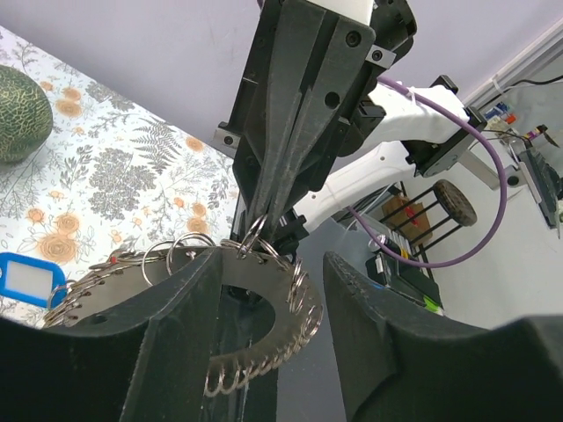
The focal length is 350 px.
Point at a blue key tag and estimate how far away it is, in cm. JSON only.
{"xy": [28, 279], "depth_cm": 41.0}
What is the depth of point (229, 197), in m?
0.709
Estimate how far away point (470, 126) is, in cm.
40.3
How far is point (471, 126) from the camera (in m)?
0.440
